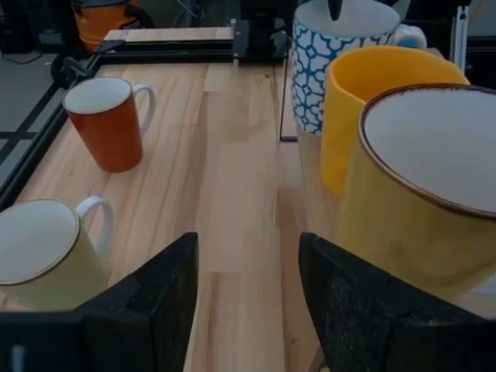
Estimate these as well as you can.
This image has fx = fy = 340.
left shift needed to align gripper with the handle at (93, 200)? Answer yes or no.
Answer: Yes.
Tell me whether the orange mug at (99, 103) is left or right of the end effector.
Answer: Left.
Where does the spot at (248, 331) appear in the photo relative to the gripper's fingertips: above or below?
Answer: Below.
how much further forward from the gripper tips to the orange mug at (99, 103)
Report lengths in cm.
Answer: 37.5cm.
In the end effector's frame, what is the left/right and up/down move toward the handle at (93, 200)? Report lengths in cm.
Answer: 15.0cm left / 7.7cm down.
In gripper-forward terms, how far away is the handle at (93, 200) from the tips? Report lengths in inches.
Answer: 9.5in.
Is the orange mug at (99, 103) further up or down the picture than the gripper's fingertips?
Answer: Up.
